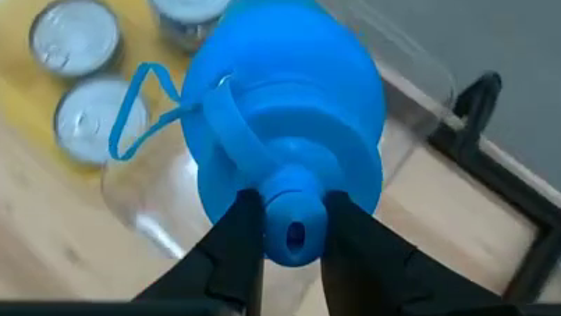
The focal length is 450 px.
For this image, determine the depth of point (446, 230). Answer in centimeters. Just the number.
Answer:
44.9
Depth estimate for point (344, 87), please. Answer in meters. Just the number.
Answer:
0.143
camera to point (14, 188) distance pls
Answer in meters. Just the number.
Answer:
0.405
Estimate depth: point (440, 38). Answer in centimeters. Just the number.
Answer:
151.2
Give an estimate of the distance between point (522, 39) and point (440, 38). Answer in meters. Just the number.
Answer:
0.284
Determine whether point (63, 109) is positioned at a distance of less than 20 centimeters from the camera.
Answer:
no
